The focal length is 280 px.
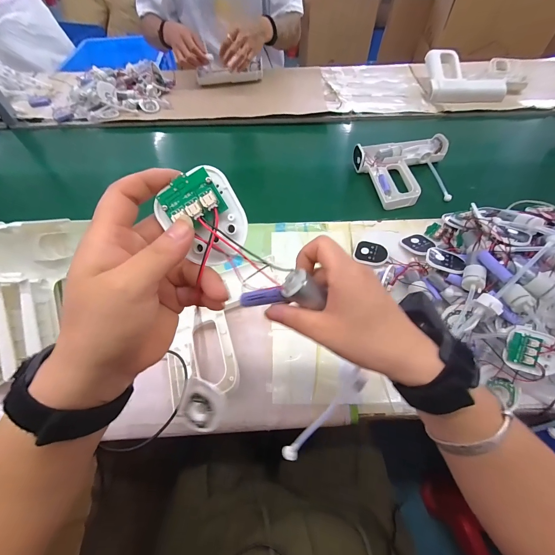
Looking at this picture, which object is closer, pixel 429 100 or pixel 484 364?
pixel 484 364

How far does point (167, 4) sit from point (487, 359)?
132.5 centimetres

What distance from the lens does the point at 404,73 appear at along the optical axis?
93.9cm

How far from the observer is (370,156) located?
65.6 centimetres

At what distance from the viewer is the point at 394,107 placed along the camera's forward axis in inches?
32.01

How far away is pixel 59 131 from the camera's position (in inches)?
33.12

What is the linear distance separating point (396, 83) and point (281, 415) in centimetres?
103.1

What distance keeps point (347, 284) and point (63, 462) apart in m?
0.22

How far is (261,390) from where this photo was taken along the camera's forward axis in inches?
14.54

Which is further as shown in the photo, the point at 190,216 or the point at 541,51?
the point at 541,51

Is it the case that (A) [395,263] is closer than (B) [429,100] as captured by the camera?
Yes

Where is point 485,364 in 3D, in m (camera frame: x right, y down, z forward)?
(0.275, 0.116, 0.365)

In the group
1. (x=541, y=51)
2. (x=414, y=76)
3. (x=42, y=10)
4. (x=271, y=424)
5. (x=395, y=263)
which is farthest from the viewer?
(x=541, y=51)

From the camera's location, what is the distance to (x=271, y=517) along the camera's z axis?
0.35 meters

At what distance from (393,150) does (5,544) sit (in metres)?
0.79

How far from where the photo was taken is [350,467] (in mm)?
433

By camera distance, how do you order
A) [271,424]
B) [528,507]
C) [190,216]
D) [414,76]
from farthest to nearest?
[414,76]
[271,424]
[528,507]
[190,216]

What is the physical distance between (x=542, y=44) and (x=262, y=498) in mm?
2323

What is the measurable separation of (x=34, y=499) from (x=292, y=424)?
0.838 feet

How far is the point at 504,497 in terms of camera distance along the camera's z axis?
211mm

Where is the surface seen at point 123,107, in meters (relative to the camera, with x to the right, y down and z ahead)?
(-0.433, -0.478, 0.805)

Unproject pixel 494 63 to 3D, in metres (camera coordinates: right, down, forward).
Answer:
(0.689, -0.676, 0.890)

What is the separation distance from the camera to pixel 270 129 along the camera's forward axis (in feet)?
2.75
